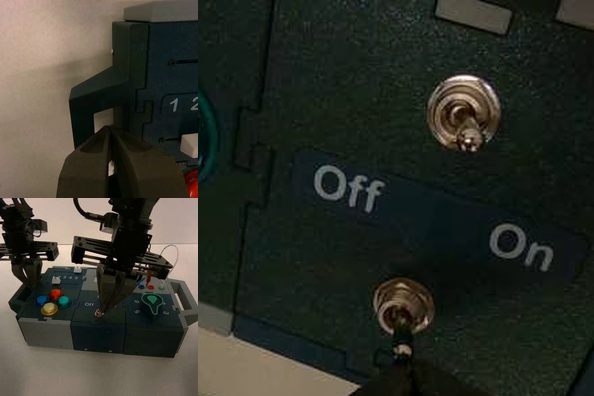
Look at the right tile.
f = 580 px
Judging by the image, how wide do you think the top switch located at x=465, y=111 is?
A) 3.1 inches
B) 1.4 inches
C) 0.6 inches
Answer:
C
